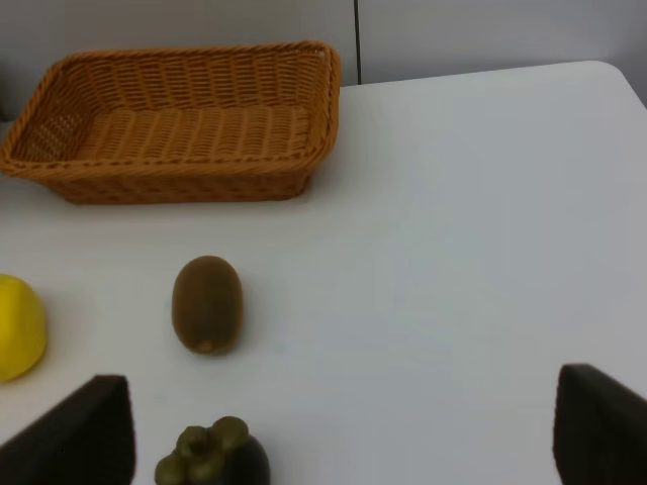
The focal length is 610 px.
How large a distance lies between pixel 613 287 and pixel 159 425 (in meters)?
0.337

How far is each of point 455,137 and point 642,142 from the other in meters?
0.168

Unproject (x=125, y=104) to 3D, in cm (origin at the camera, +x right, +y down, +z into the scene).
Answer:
(-20.8, -15.1, 65.2)

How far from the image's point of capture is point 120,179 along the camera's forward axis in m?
0.500

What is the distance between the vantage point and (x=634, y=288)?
0.451 meters

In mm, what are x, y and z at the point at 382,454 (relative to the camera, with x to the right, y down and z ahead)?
(38, 128, 379)

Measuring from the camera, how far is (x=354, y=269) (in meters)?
0.484

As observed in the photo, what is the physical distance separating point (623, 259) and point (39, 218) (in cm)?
49.4

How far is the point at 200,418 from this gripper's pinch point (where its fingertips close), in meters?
0.308

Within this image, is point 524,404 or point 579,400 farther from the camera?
point 524,404

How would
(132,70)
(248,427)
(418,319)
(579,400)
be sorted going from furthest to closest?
(132,70) > (418,319) > (248,427) > (579,400)

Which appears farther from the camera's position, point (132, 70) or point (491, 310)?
point (132, 70)

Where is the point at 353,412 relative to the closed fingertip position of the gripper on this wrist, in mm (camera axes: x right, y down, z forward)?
(16, 78, 278)

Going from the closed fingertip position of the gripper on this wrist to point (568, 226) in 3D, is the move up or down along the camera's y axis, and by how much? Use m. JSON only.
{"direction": "up", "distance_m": 0.047}

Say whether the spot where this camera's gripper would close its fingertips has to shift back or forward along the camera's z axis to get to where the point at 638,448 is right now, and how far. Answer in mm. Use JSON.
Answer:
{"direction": "back", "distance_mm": 23}

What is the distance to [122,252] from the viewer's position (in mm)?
519

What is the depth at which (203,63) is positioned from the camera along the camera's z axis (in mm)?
621

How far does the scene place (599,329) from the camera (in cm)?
43.0

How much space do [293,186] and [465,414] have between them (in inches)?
9.37

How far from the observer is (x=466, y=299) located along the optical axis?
17.87 inches

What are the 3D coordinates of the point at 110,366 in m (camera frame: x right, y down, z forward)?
(-0.151, 0.086, 0.440)

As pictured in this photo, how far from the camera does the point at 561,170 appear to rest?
0.548 m

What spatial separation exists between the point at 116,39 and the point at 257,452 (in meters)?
0.483

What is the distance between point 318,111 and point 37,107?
10.21 inches

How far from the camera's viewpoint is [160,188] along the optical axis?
1.720 feet

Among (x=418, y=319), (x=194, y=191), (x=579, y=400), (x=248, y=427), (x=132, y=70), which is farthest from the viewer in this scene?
(x=132, y=70)

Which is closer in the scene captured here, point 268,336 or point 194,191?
point 268,336
